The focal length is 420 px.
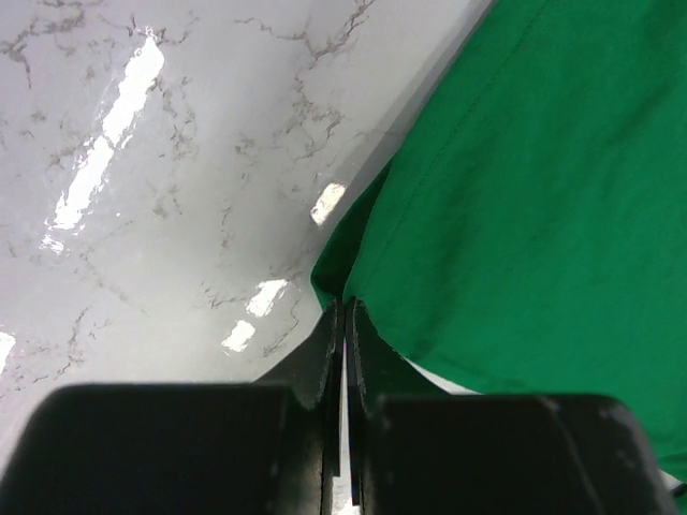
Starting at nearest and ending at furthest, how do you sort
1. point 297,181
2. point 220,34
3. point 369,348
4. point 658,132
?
point 369,348 → point 220,34 → point 297,181 → point 658,132

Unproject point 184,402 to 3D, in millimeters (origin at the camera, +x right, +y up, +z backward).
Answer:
(-14, -12, -34)

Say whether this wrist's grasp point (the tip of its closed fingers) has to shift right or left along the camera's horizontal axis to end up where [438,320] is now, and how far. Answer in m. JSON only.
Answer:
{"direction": "right", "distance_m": 0.041}

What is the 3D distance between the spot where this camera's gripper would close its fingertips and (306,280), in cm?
2.3

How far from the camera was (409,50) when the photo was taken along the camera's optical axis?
13.8 centimetres

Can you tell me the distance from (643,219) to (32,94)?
0.239 metres

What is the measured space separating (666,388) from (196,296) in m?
0.274

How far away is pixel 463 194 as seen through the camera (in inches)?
6.46

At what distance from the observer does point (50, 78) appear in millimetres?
116

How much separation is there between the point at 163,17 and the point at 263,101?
0.114ft

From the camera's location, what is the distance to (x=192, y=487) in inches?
1.18

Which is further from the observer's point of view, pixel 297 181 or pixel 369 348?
pixel 297 181

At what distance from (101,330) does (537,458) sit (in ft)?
0.518

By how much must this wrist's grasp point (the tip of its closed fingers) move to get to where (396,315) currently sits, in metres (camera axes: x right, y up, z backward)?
(0.022, -0.006, -0.030)

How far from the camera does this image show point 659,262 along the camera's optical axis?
0.680 feet

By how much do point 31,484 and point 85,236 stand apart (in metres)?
0.124

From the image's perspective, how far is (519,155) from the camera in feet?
0.534

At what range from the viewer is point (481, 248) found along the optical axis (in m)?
0.176

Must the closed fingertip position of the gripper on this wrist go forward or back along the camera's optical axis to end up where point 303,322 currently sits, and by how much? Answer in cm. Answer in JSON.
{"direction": "forward", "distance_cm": 2.2}

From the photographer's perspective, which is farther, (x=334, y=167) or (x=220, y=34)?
(x=334, y=167)

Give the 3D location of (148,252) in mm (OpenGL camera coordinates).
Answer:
(-69, 2, -143)

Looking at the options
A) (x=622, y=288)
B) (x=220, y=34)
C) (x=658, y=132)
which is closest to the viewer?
(x=220, y=34)

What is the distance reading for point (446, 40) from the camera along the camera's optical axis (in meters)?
0.140

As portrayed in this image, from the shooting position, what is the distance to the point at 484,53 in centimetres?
14.3

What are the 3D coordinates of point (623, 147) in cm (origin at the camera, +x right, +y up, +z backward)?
(11.4, 4.7, -17.4)

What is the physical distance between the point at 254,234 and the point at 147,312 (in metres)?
0.048

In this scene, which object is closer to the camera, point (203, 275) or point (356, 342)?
point (356, 342)
